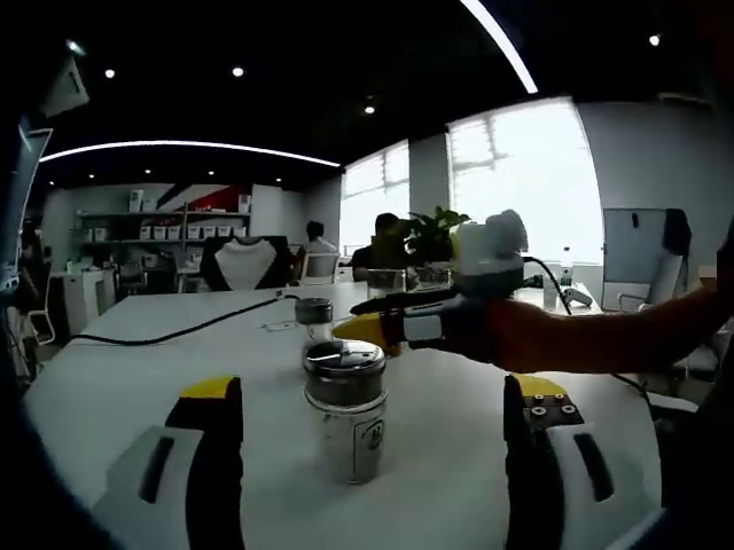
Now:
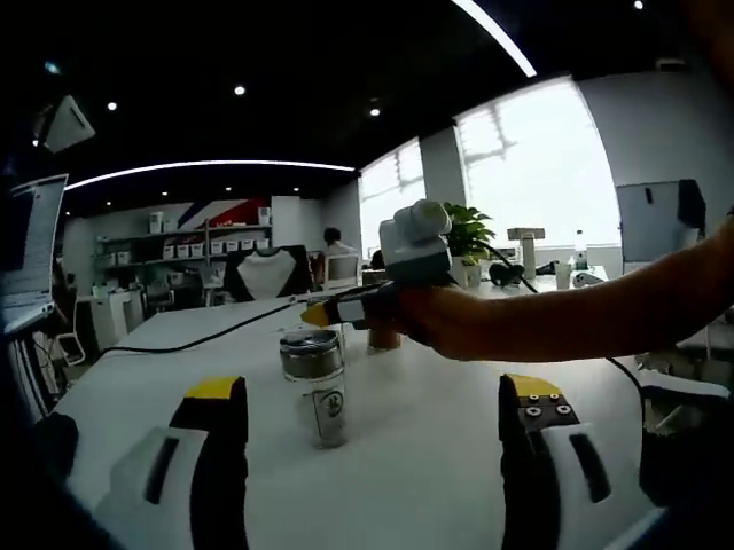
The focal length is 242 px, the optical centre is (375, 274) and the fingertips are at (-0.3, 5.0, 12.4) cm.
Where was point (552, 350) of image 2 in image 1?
[602, 364]
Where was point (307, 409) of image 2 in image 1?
[338, 441]
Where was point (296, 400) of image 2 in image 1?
[319, 428]
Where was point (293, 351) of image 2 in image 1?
[326, 373]
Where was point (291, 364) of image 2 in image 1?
[322, 389]
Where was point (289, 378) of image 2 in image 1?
[314, 403]
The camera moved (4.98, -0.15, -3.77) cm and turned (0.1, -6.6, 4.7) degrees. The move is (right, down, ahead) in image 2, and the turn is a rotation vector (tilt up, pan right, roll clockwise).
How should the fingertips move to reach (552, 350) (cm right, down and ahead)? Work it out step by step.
Same point in image 1: (602, 364)
Lens distortion: too large to triangulate
Depth by eye: about 14.1 cm
Right of the camera: about 13.5 cm
Down from the camera: about 5.8 cm
Offset = (right, down, depth) - fingertips = (13.5, 5.8, 14.1) - (-0.3, 5.0, 12.4) = (13.8, 0.8, 1.7) cm
Would closing now pinch that exact spot? no
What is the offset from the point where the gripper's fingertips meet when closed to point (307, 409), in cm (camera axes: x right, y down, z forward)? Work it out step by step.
Same point in image 1: (338, 441)
Lens distortion: too large to triangulate
Depth by eye: about 14.6 cm
Right of the camera: about -4.7 cm
Down from the camera: about 9.5 cm
Offset = (right, down, depth) - fingertips = (-4.7, 9.5, 14.6) - (-0.3, 5.0, 12.4) = (-4.4, 4.5, 2.2) cm
Would closing now pinch that exact spot? no
